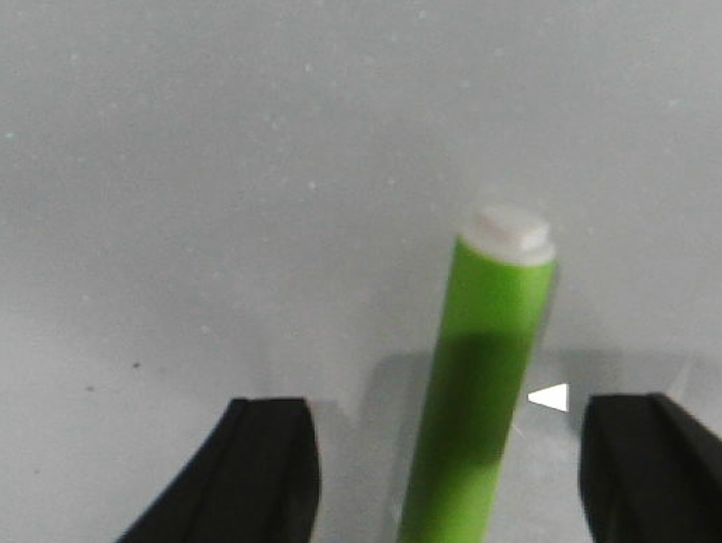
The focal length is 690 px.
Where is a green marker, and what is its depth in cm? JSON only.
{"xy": [503, 259], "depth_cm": 10.3}
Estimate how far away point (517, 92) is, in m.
0.104
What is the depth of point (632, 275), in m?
0.113
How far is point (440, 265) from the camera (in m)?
0.115
